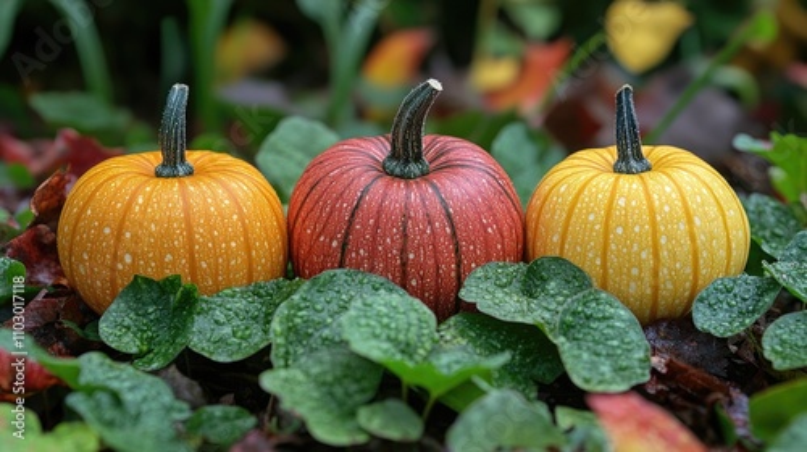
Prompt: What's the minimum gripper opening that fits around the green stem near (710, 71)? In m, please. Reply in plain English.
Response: Measured across, the green stem near (710, 71) comes to 0.005 meters.

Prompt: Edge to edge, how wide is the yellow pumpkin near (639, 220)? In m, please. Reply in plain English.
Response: The yellow pumpkin near (639, 220) is approximately 0.090 meters in width.

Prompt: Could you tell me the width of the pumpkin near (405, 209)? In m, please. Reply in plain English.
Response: The estimated width of the pumpkin near (405, 209) is 0.096 meters.

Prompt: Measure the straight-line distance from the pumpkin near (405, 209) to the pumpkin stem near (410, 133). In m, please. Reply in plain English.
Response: The pumpkin near (405, 209) and the pumpkin stem near (410, 133) sit about 0.033 meters from each other.

